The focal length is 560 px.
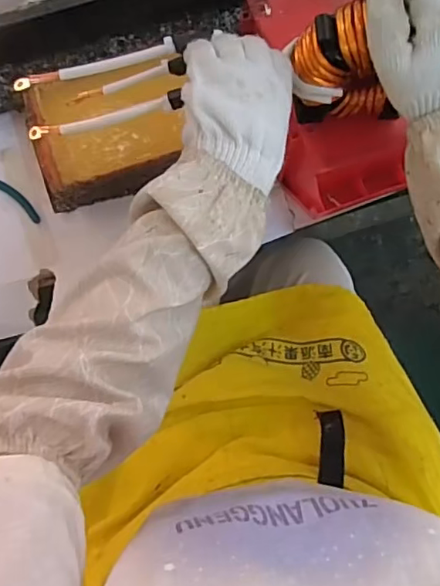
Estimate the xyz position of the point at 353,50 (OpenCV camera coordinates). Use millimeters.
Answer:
(98, -176, 388)

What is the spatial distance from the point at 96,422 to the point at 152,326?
0.06 meters

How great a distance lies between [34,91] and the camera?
55.8 cm

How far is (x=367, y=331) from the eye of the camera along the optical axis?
0.68m

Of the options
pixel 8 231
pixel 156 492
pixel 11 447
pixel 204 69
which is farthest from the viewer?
pixel 8 231

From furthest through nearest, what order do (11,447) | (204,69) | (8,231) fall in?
(8,231) → (204,69) → (11,447)

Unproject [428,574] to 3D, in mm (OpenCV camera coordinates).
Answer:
(96, 127, 273)

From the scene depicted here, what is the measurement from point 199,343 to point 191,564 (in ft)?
1.12

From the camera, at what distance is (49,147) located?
553 millimetres

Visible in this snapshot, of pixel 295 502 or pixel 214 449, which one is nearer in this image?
pixel 295 502

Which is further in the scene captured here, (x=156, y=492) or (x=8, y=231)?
(x=8, y=231)

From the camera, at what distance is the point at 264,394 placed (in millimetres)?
590

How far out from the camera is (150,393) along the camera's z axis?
0.39 metres

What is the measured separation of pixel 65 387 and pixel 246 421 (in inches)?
11.13

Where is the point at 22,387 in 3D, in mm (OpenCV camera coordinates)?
(-115, 54, 337)

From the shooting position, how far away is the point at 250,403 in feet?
1.93

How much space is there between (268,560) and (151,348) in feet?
0.44

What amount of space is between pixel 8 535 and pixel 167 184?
202mm

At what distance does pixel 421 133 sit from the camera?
396 mm

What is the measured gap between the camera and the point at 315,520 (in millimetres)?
319

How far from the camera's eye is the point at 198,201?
34.5cm

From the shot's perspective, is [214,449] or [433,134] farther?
[214,449]

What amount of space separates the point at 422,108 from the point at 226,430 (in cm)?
35.8
